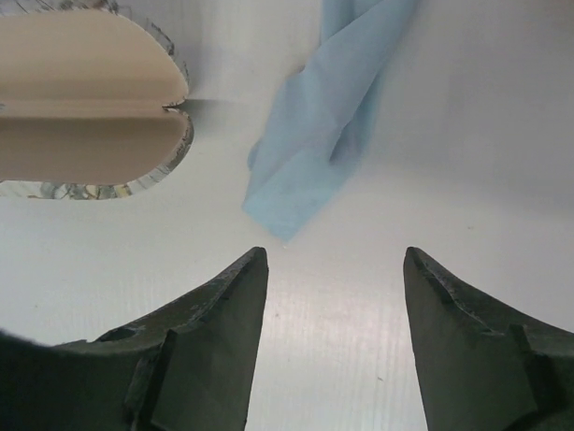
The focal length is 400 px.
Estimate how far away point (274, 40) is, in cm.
19.6
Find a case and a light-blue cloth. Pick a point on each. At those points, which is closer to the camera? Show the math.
Case: pixel (73, 65), depth ≈ 20.3 cm
Light-blue cloth: pixel (305, 156), depth ≈ 17.7 cm
Depths: 17.7 < 20.3
Closer: light-blue cloth
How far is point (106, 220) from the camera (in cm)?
24.2
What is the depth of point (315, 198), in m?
0.196
